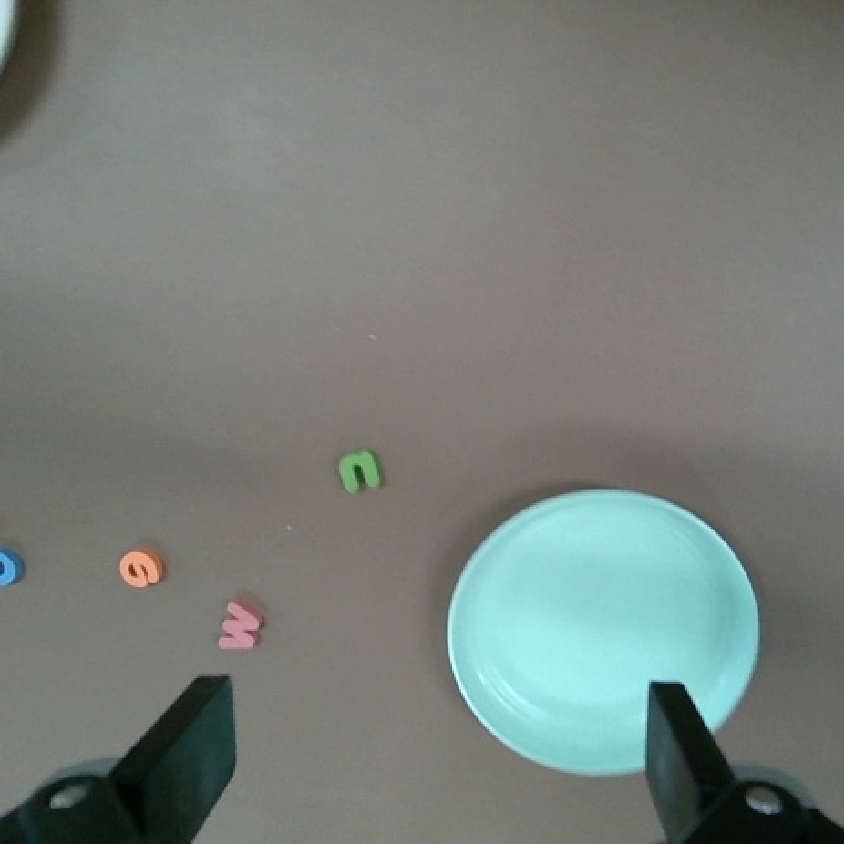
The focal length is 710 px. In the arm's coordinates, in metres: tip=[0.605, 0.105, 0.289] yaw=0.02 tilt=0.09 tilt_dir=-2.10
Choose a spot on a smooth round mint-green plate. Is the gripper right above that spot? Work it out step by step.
Smooth round mint-green plate: pixel (604, 593)
Where the gripper would land: (492, 446)
Offset right in the image ~ 0.073 m
Offset up in the image ~ -0.098 m
Image right, in the arm's axes = (cos(yaw), sin(yaw)) = (cos(0.02), sin(0.02)) = (1.000, 0.020)
Image up, in the arm's axes = (-sin(yaw), cos(yaw)) = (-0.020, 1.000)
Move = offset right * image right + offset up * image up = 0.073 * (1.000, 0.020) + (-0.098) * (-0.020, 1.000) = (0.075, -0.097) m
Goal = tip + move = (0.605, 0.105) + (0.075, -0.097) = (0.680, 0.008) m
Length of the move = sqrt(0.075**2 + (-0.097)**2) = 0.123 m
Lined up (within 0.02 m)? 0.123 >= 0.02, so no
